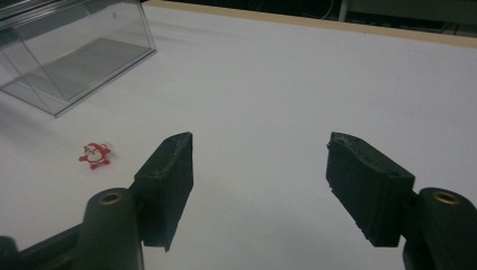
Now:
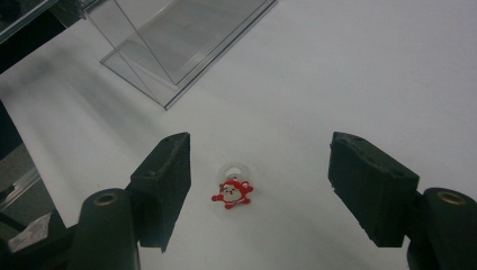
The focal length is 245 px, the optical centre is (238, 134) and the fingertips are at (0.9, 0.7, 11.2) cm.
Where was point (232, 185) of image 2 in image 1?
[93, 146]
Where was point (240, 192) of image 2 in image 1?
[100, 153]
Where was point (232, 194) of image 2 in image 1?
[94, 154]
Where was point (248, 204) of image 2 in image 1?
[108, 164]
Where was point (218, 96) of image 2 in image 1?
[101, 107]
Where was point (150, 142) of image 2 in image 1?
[37, 139]
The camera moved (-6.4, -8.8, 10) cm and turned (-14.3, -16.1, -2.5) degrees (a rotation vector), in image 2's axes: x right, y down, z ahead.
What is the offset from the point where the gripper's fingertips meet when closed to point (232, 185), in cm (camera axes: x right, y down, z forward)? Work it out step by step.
In image 1: (93, 146)
Lens distortion: small
With the camera's turn undone = (93, 146) rotated by (14.3, 16.1, 2.5) degrees = (174, 82)
Disparity in y = 82 − 185 = -103 px
Pixels from centre = 82 − 134 = -52 px
Depth = (focal length × move down − pixels from centre × move ahead) ÷ disparity = (245 × (-8.8) − (-52) × 10) ÷ (-103) = (-2156 − (-520)) ÷ (-103) = -1636 ÷ (-103) = 15.9 cm
Right of the camera = (x − centre x) × depth ÷ focal length = (232 − 238) × 15.9 ÷ 245 = -0.4 cm
Down from the camera = (y − centre y) × depth ÷ focal length = (185 − 134) × 15.9 ÷ 245 = 3.3 cm
Offset = (right, down, depth) − fingertips = (-0.4, 3.3, 15.9) − (0.9, 0.7, 11.2) = (-1.3, 2.6, 4.7) cm
Between the fingers? no
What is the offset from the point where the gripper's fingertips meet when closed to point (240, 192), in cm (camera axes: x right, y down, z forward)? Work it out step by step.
In image 1: (100, 153)
Lens distortion: small
With the camera's turn undone = (100, 153) rotated by (14.3, 16.1, 2.5) degrees = (180, 88)
Disparity in y = 88 − 192 = -104 px
Pixels from centre = 88 − 134 = -46 px
Depth = (focal length × move down − pixels from centre × move ahead) ÷ disparity = (245 × (-8.8) − (-46) × 10) ÷ (-104) = (-2156 − (-460)) ÷ (-104) = -1696 ÷ (-104) = 16.3 cm
Right of the camera = (x − centre x) × depth ÷ focal length = (240 − 238) × 16.3 ÷ 245 = 0.1 cm
Down from the camera = (y − centre y) × depth ÷ focal length = (192 − 134) × 16.3 ÷ 245 = 3.9 cm
Offset = (right, down, depth) − fingertips = (0.1, 3.9, 16.3) − (0.9, 0.7, 11.2) = (-0.8, 3.2, 5.1) cm
Between the fingers? no
